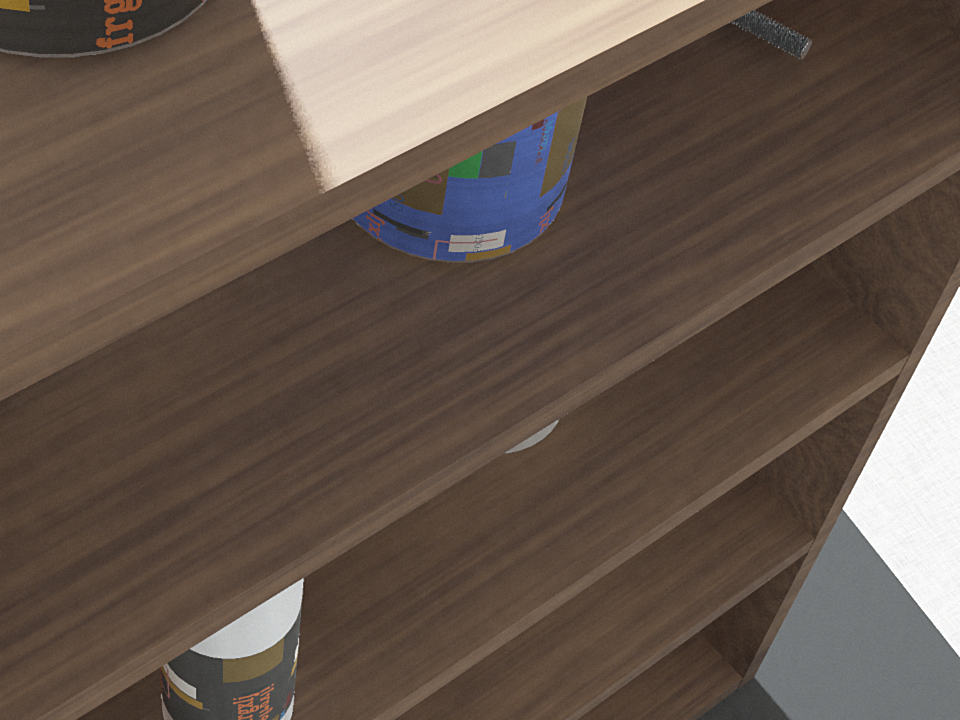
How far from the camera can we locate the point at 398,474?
1.630 feet

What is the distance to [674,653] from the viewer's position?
3.181 feet

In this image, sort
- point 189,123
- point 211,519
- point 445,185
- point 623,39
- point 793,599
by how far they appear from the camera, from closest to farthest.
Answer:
point 189,123 → point 623,39 → point 211,519 → point 445,185 → point 793,599

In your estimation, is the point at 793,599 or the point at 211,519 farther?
the point at 793,599

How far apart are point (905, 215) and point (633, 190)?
0.564ft

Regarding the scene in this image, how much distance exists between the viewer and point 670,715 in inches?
37.29

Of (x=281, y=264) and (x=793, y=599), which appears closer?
(x=281, y=264)

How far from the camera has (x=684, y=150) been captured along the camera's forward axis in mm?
585

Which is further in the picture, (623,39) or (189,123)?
(623,39)

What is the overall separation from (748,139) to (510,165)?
11.6 cm

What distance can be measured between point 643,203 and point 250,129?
22.2 centimetres

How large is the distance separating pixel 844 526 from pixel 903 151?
486mm

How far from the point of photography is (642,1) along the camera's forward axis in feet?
1.337

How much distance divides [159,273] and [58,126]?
0.043 meters

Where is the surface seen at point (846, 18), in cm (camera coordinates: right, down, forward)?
(12.9, -12.0, 63.3)

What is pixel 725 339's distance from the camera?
2.388ft

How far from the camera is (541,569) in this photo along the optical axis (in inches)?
25.71

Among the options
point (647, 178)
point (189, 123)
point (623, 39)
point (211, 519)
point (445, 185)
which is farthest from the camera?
point (647, 178)

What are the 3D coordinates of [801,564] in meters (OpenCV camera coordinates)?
(0.155, 0.099, 0.869)

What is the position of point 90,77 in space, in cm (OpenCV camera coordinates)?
(-8.1, -5.9, 37.3)

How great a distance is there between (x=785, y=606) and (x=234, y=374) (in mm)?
473

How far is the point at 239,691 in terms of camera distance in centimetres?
55.3

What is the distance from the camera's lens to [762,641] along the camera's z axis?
931 mm
